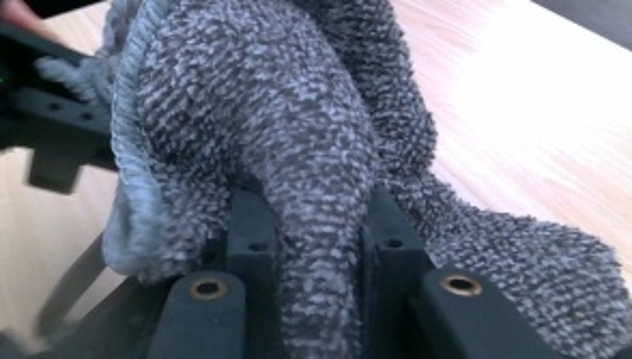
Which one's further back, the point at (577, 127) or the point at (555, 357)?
the point at (577, 127)
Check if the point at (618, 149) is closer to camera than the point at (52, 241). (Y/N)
N
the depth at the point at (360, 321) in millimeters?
around 81 mm
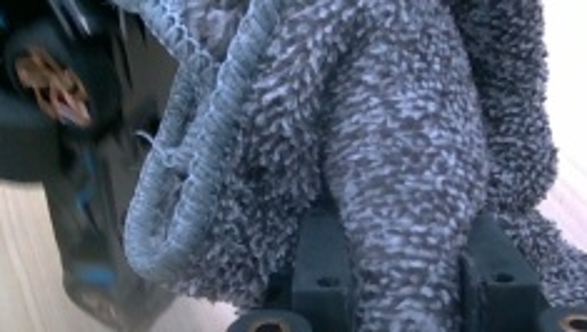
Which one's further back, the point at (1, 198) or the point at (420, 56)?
the point at (1, 198)
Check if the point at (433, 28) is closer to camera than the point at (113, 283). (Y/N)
Y
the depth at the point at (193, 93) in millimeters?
around 95 mm
